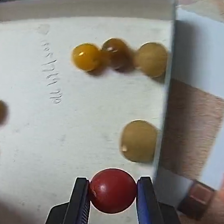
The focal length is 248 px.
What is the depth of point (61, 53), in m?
0.20
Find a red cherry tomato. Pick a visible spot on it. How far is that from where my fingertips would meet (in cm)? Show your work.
Where the fingertips would meet: at (113, 191), depth: about 12.9 cm
Red cherry tomato: at (112, 191), depth: about 11.3 cm
Ahead = object depth - fingertip depth = 11.3 - 12.9 = -1.6 cm
Right of the fingertips: about -0.1 cm
Down from the fingertips: about -0.5 cm
Straight-line distance = sqrt(ahead^2 + right^2 + down^2) = sqrt((-1.6)^2 + (-0.1)^2 + (-0.5)^2) = 1.7 cm
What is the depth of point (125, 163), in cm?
17.5
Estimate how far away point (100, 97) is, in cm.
18.8
